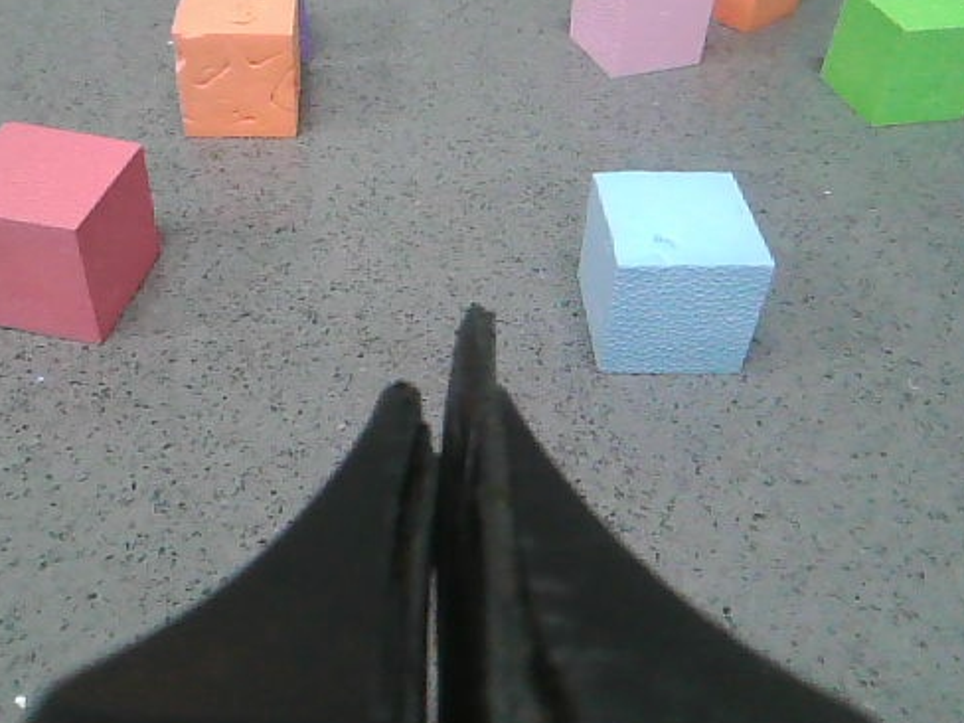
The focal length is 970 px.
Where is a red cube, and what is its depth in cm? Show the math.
Pixel: (44, 220)
Endpoints: (25, 328), (61, 130)
Size in pixels = √((61 − 25)² + (328 − 130)²) = 201 px
Real size ≈ 8.2 cm
Depth = focal length × real size ÷ size in pixels = 970 × 8.2 ÷ 201 = 39.6 cm
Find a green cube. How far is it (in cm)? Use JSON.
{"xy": [913, 42], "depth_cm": 52.3}
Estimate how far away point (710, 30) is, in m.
0.64
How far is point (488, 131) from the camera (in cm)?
53.5
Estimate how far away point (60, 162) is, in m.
0.39
